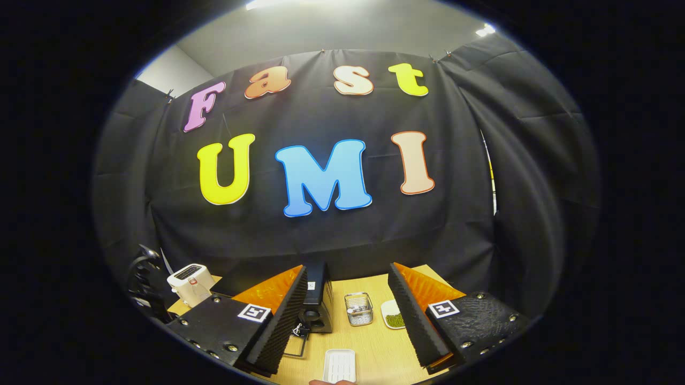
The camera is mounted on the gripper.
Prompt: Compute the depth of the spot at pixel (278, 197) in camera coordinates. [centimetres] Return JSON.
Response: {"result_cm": 61.6}

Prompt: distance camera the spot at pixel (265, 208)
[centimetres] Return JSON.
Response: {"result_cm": 61.5}

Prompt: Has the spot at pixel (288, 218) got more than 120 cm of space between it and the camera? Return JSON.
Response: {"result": false}

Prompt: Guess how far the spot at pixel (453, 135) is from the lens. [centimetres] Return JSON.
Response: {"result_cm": 62.5}

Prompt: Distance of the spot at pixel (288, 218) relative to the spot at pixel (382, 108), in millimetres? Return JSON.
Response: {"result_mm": 631}

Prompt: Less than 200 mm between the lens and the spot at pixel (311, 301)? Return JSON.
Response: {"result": false}

